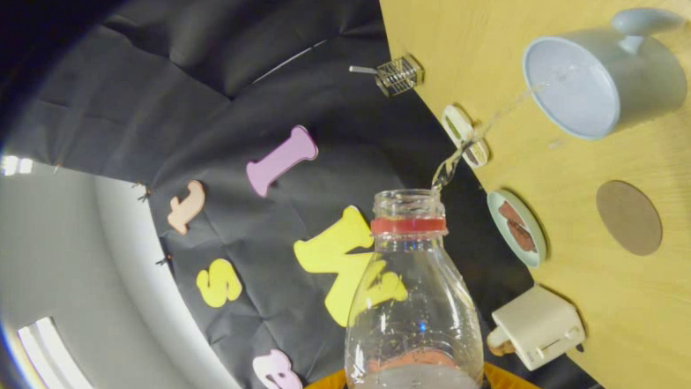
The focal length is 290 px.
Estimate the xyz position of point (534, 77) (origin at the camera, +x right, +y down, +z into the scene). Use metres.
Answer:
(0.104, -0.090, 0.135)

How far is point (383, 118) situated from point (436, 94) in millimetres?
289

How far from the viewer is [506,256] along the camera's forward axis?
0.69 meters

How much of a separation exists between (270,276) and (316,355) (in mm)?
375

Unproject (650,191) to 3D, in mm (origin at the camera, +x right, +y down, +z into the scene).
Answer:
(264, -26, 149)

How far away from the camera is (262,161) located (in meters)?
1.05

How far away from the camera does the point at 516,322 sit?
0.45 m

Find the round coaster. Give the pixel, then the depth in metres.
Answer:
(629, 217), 0.195 metres

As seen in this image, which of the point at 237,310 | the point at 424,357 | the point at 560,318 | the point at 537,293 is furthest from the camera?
the point at 237,310

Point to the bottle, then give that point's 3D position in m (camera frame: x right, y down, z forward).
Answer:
[414, 340], at (0.021, 0.055, 0.082)

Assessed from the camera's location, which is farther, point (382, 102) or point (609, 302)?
point (382, 102)

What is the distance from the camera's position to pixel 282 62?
1.05 m

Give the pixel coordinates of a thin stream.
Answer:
[448,168]

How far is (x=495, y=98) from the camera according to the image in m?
0.37

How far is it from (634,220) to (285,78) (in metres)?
1.17

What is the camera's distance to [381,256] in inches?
4.08

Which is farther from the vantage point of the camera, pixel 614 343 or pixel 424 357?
pixel 614 343

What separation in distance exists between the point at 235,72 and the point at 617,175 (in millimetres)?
1213

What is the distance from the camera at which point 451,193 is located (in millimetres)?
777

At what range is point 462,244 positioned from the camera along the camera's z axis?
29.38 inches

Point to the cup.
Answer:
[602,85]
